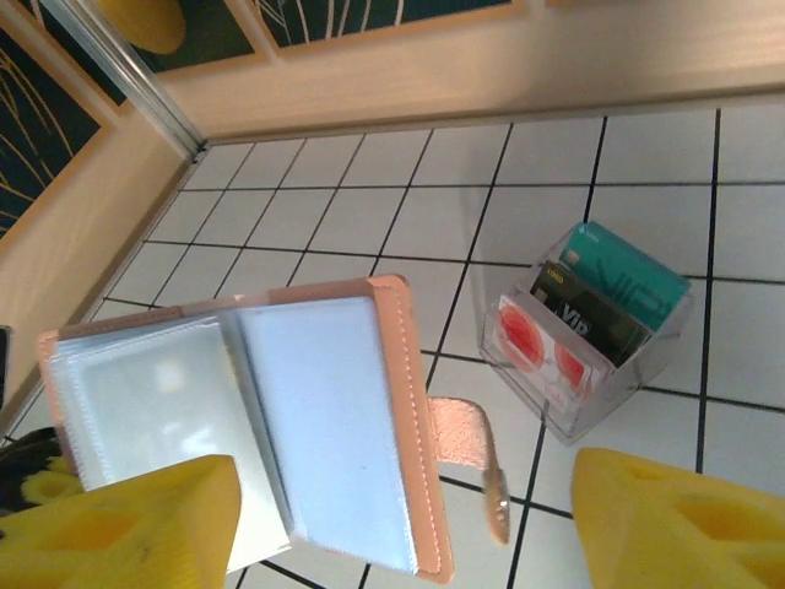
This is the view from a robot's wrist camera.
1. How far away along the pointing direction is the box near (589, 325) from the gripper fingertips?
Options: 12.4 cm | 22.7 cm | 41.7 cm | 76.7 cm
22.7 cm
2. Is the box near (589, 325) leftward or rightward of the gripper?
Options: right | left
right
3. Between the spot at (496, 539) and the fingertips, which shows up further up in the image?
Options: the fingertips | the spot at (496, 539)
the fingertips
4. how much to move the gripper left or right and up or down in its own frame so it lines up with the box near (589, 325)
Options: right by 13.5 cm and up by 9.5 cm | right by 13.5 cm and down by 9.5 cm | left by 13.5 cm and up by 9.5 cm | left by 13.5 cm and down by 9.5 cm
right by 13.5 cm and down by 9.5 cm
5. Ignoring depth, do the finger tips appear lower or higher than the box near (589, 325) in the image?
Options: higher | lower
lower
